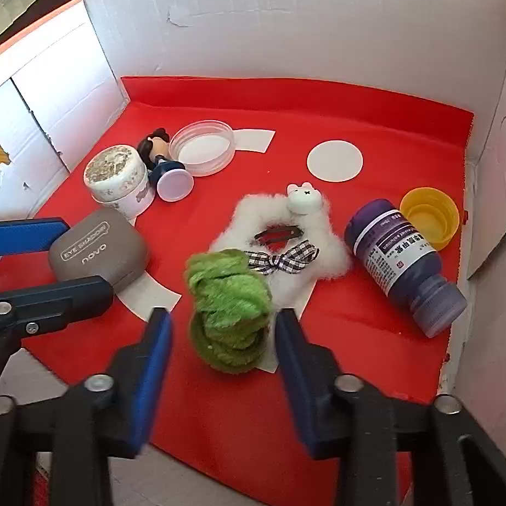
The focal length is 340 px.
Operator: Is the green fuzzy scrunchie wider than 7 cm in width?
A) No B) Yes
Robot: A) No
Operator: Which side of the image would the white fluffy hair clip move toward on its way to the yellow cap at pixel (429, 217), the left or the right?
A) right B) left
Robot: A) right
Operator: So in this shot, is the purple bottle right or left of the green fuzzy scrunchie?
A) left B) right
Robot: B) right
